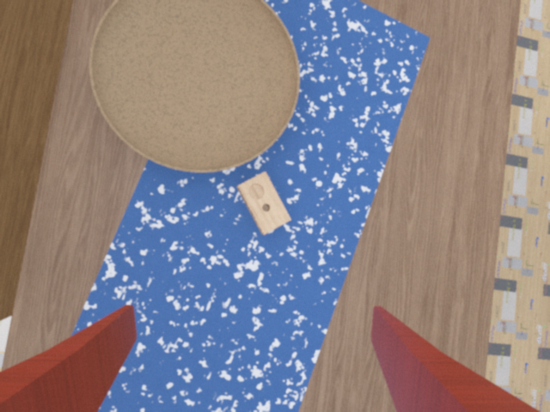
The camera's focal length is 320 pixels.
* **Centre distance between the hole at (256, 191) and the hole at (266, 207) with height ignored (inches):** 0.9
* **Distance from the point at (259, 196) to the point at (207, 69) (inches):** 7.0
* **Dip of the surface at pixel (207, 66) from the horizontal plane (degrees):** 0
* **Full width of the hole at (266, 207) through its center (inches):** 0.4
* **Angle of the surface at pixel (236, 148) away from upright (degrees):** 63
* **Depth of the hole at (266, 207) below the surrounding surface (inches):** 0.7
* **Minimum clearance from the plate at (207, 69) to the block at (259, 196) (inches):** 0.8
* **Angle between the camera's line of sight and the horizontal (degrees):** 80
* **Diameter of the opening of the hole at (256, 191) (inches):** 0.8
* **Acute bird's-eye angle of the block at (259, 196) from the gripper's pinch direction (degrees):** 61
